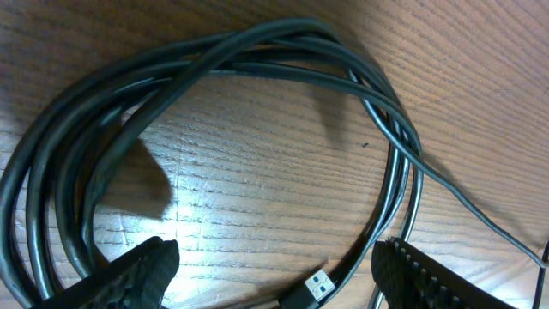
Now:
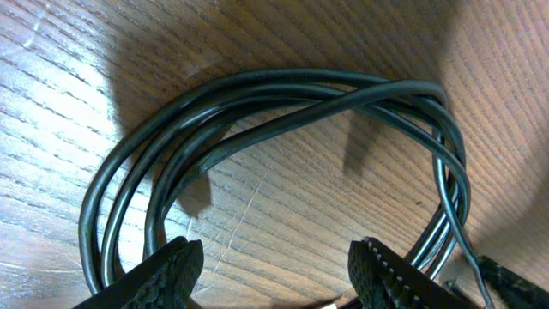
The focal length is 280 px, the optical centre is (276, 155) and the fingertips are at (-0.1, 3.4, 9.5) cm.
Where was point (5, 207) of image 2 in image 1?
out of view
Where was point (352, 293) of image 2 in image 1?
[338, 253]
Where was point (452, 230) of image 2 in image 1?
[412, 162]
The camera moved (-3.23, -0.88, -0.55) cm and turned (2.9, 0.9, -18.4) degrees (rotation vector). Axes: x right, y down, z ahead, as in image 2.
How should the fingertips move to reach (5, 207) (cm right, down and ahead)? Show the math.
Same point in image 1: out of view, so can't triangulate
Estimated depth ≈ 8.5 cm
Right of the camera = (x - centre x) · depth / focal length = (5 - 276) · 8.5 / 280 = -8.2 cm
Down from the camera = (y - centre y) · depth / focal length = (207 - 155) · 8.5 / 280 = 1.6 cm
Offset = (right, down, depth) - fingertips = (-8.2, 1.6, 8.5) - (-0.1, 3.4, 9.5) = (-8.1, -1.8, -1.0) cm
Between the fingers? no
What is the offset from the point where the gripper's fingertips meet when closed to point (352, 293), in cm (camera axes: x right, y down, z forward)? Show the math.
Same point in image 1: (338, 253)
Lens distortion: small
Without the rotation = (338, 253) rotated by (-2.9, -0.9, 18.4) degrees = (298, 283)
Disparity in x = 298 - 352 = -54 px
Pixels from centre = 298 - 276 = 22 px
Depth = (focal length · move right - pixels from centre · move ahead) / disparity = (280 · (-3.23) - 22 · (-0.55)) / (-54) = (-904.4 - (-12.1)) / (-54) = -892.3 / (-54) = 16.5 cm
Right of the camera = (x - centre x) · depth / focal length = (352 - 276) · 16.5 / 280 = 4.5 cm
Down from the camera = (y - centre y) · depth / focal length = (293 - 155) · 16.5 / 280 = 8.1 cm
Offset = (right, down, depth) - fingertips = (4.5, 8.1, 16.5) - (-0.1, 3.4, 9.5) = (4.6, 4.7, 7.0) cm
Between the fingers? no
